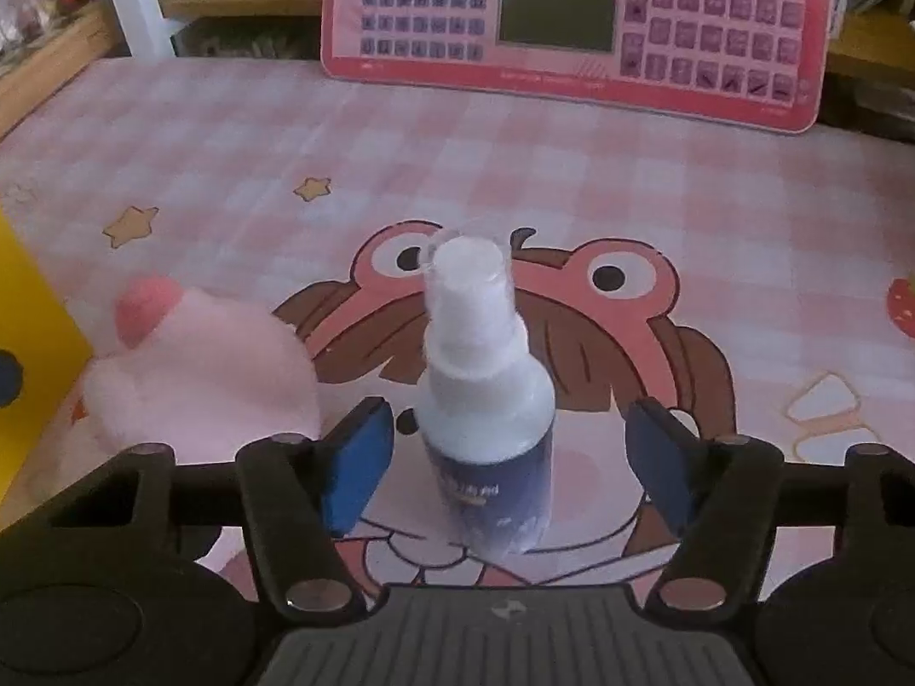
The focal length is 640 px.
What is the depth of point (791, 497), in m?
0.080
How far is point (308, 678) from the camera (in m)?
0.044
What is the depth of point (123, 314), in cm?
15.0
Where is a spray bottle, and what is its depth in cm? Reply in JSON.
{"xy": [485, 397], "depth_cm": 13.0}
